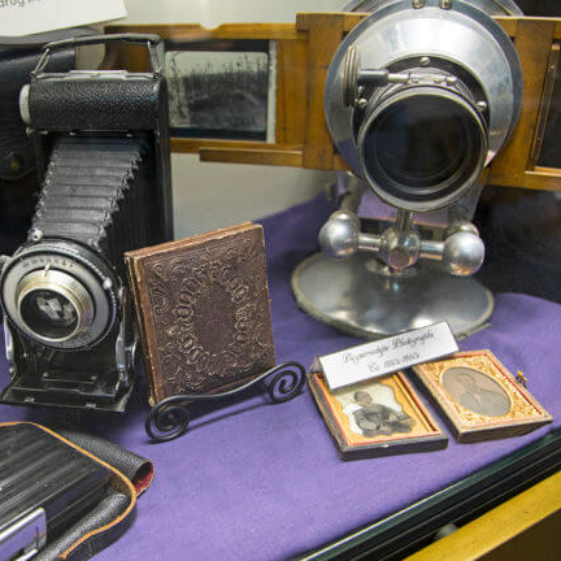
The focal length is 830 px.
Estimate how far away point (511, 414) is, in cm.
43.2
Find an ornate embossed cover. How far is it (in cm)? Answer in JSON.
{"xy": [203, 311], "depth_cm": 43.0}
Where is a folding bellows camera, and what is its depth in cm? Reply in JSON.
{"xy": [86, 229], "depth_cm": 41.2}
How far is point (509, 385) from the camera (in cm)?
45.2
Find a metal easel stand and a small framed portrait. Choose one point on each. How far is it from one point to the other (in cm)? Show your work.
Metal easel stand: at (181, 417), depth ≈ 44.1 cm
Small framed portrait: at (481, 396), depth ≈ 44.7 cm
Gap in the image plane ≈ 16.2 cm
Depth gap = 44.7 - 44.1 = 0.6 cm
Total distance = sqrt(gap in the image plane^2 + depth gap^2) = sqrt(16.2^2 + 0.6^2) = 16.2 cm
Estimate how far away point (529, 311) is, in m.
0.513
